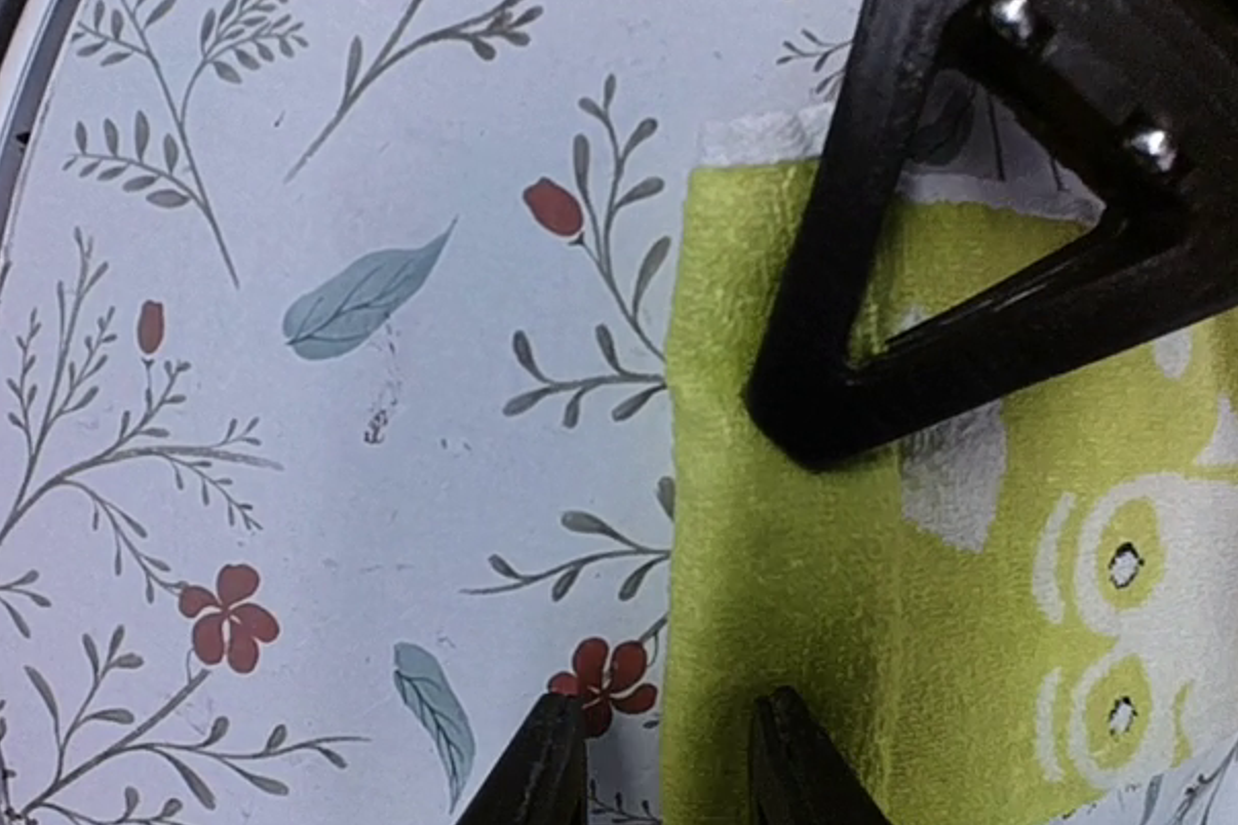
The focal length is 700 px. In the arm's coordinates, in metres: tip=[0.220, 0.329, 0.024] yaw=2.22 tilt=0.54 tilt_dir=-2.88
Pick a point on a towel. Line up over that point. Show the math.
Towel: at (1050, 596)
Where the gripper would land: (650, 687)
Error right in the image ≈ 0.075 m
Error up in the image ≈ 0.007 m
Image right, in the arm's axes = (cos(yaw), sin(yaw)) = (cos(2.22), sin(2.22)) = (-0.605, 0.797)
Image up, in the arm's axes = (-sin(yaw), cos(yaw)) = (-0.797, -0.605)
Move = error right × image right + error up × image up = 0.075 × (-0.605, 0.797) + 0.007 × (-0.797, -0.605) = (-0.051, 0.056) m
Goal = tip + move = (0.220, 0.329) + (-0.051, 0.056) = (0.169, 0.385) m
Length of the move = √((-0.051)² + 0.056²) = 0.076 m
Lined up before moving (within 0.02 m)? 0.076 ≥ 0.02, so no
